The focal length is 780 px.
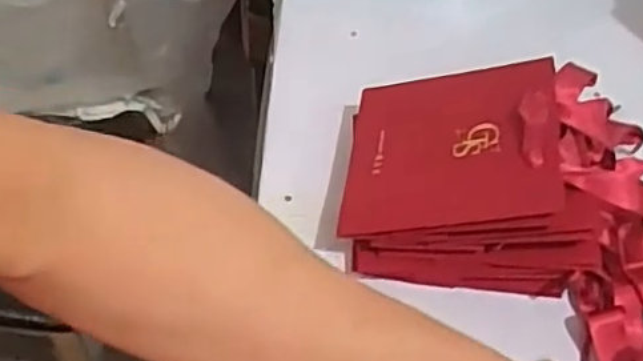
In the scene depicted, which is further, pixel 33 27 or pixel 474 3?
pixel 33 27

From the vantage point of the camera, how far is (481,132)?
1.680 feet

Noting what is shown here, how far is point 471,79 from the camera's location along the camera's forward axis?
550mm

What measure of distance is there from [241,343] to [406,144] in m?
0.28

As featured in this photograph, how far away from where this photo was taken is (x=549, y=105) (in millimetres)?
500

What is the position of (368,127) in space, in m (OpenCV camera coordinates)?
(0.033, -0.038, 0.558)

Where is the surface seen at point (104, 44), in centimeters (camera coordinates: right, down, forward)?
(-31.2, -19.5, 112.1)

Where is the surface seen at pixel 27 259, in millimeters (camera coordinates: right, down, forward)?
(-99, 27, 265)

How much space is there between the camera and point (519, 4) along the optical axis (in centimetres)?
72.8

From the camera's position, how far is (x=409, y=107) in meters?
0.55

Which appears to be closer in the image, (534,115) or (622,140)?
(534,115)

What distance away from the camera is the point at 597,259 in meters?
0.49

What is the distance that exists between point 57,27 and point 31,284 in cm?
86.6

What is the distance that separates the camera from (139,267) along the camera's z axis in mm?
265

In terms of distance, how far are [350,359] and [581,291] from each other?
28.5 cm

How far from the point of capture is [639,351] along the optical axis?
1.530 ft

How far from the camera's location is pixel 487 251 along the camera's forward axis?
49.2 cm

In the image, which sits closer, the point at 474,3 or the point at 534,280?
the point at 534,280

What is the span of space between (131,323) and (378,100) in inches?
12.98

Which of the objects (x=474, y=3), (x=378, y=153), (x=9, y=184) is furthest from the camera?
(x=474, y=3)

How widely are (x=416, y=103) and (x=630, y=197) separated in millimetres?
158

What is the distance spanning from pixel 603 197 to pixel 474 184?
78mm

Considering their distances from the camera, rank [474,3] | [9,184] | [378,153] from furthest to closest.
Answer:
[474,3] → [378,153] → [9,184]
